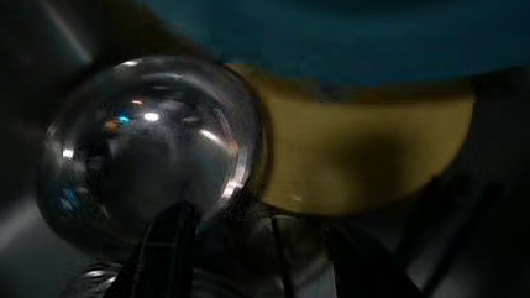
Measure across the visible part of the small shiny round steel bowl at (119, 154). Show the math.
Real span ≈ 15.4 cm
Endpoints: (38, 179), (258, 113)
Span in pixels = √((258 − 38)² + (179 − 113)²) = 230 px
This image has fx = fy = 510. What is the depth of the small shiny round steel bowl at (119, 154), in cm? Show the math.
Distance from the camera = focal length × real span ÷ span in pixels = 510 × 15.4 ÷ 230 = 34.1 cm
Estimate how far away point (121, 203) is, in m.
0.345
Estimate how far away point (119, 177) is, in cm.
35.4
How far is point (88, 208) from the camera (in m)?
0.338
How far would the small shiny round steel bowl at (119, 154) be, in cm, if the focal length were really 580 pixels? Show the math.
Distance from the camera = focal length × real span ÷ span in pixels = 580 × 15.4 ÷ 230 = 38.8 cm
